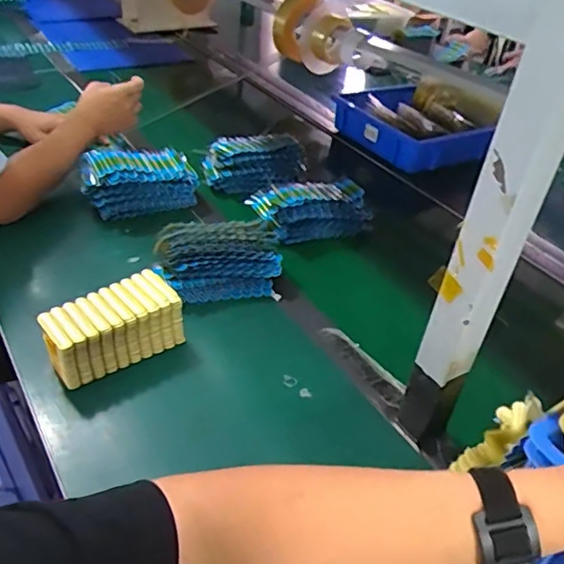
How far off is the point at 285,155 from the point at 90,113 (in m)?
0.36

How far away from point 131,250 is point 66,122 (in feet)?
1.08

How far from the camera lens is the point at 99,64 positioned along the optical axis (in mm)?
1561

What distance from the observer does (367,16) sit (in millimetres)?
2033

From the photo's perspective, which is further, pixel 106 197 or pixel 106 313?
pixel 106 197

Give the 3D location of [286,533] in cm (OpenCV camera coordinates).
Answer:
(0.3, 15.7, 36.0)

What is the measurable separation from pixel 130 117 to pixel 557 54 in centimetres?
81.7

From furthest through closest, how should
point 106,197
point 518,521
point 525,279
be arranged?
point 525,279
point 106,197
point 518,521

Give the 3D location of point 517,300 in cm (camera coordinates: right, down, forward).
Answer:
(45.6, 3.6, 112.5)

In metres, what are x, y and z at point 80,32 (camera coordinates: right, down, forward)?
(-0.567, -0.703, 1.633)

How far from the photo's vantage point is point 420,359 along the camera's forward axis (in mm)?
601

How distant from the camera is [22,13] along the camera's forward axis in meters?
1.58

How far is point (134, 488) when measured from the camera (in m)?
0.38

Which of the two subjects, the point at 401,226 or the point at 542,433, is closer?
the point at 542,433

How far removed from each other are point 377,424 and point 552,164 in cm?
35.7

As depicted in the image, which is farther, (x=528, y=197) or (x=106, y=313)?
(x=106, y=313)

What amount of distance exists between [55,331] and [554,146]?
1.735 ft

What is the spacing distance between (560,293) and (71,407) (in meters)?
0.85

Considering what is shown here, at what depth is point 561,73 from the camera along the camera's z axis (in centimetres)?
41.9

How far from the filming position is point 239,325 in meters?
0.79

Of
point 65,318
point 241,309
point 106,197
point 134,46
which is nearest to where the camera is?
point 65,318

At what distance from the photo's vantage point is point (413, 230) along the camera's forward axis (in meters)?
1.32

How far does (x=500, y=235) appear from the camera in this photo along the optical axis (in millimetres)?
487
